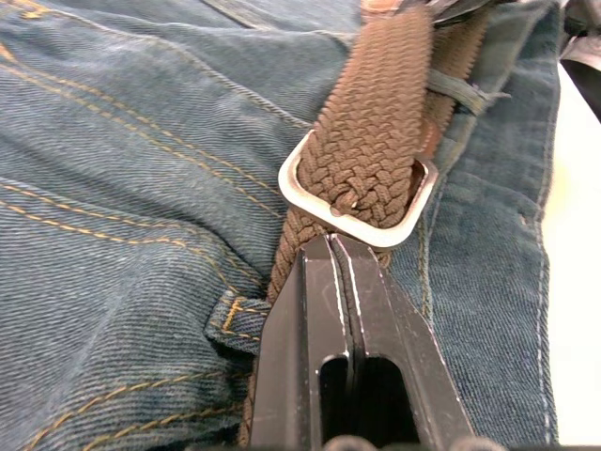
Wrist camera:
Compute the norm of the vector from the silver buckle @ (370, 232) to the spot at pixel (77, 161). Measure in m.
About 0.080 meters
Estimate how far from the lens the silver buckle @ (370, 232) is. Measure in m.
About 0.094 meters
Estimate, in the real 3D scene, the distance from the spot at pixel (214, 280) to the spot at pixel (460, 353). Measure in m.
About 0.066 meters
